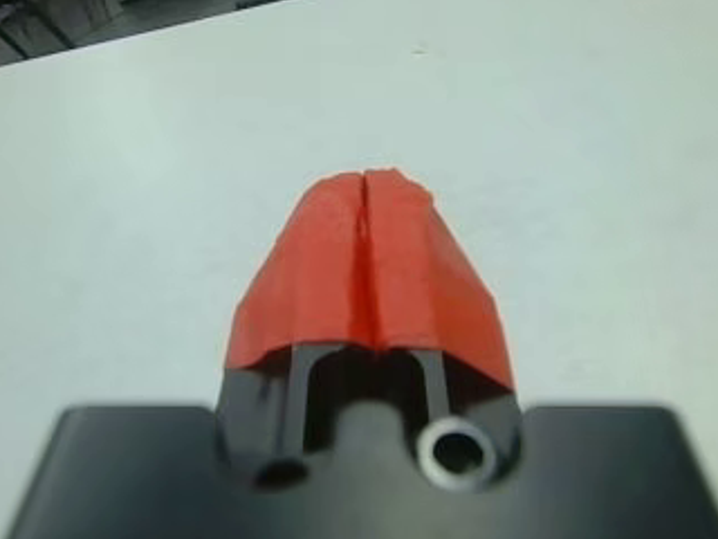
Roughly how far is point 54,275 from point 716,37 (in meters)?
0.389

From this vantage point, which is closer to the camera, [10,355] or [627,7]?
[10,355]

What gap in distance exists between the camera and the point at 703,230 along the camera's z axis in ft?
0.849

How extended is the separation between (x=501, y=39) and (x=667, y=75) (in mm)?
123

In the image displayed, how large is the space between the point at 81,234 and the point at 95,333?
89 millimetres

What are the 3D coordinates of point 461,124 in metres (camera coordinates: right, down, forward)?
(0.056, -0.080, 0.366)

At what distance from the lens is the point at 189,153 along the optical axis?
0.408m

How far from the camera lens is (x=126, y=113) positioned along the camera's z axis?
1.574 ft

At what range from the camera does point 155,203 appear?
14.35 inches

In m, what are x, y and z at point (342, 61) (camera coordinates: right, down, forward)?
(-0.012, -0.149, 0.476)

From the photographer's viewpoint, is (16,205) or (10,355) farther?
(16,205)

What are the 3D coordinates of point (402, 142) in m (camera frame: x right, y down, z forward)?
(0.024, -0.069, 0.364)

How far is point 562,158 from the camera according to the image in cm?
31.9

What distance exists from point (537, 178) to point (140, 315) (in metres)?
0.188

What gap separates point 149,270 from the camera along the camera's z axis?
31.6cm

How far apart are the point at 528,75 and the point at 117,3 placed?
11.626ft

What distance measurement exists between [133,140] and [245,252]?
178 mm

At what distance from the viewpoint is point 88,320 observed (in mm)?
295

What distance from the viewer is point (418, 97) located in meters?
0.404

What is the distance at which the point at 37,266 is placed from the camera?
0.338 metres
